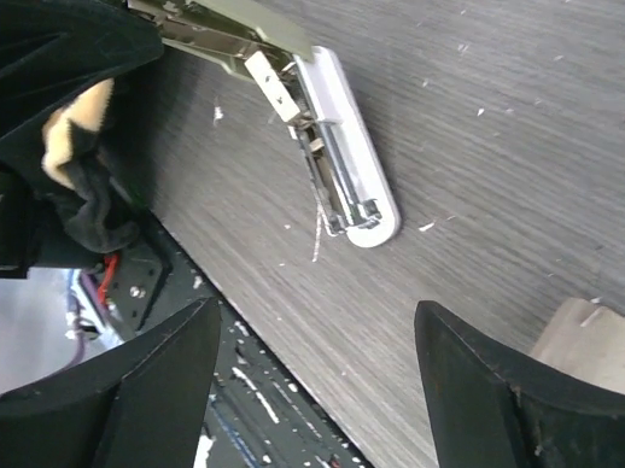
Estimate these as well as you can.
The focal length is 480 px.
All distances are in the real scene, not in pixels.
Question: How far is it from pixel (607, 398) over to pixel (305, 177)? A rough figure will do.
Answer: 9in.

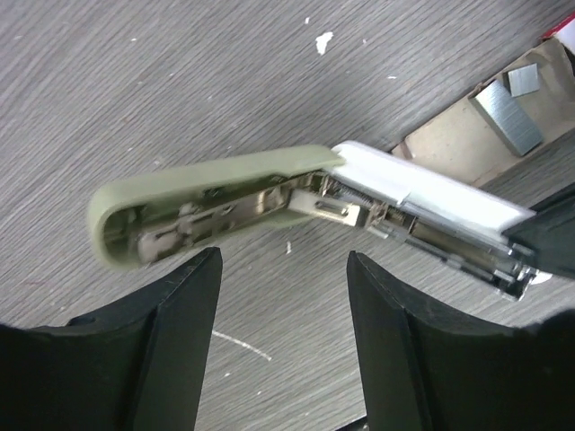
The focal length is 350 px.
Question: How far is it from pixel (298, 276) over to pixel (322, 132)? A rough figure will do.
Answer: 3in.

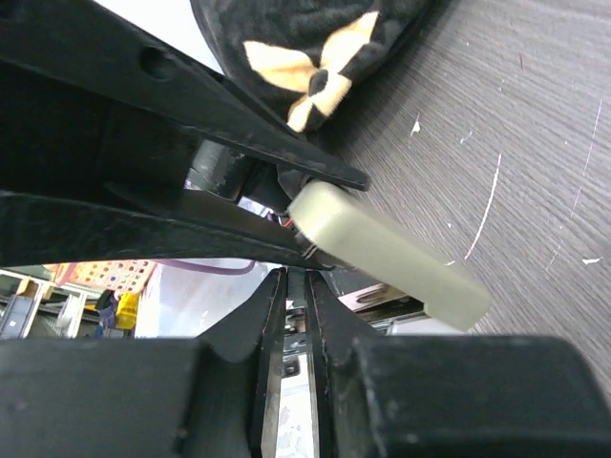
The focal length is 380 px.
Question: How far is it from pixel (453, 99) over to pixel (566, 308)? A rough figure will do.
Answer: 8in.

